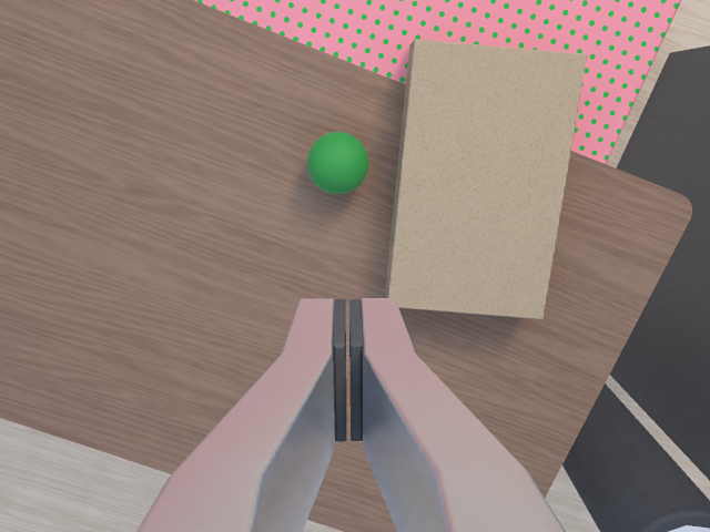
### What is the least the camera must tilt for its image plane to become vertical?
76 degrees

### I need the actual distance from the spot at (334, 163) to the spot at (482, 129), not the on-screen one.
3.6 in

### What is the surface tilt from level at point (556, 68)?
0 degrees

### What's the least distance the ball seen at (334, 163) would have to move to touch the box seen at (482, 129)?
0.8 in

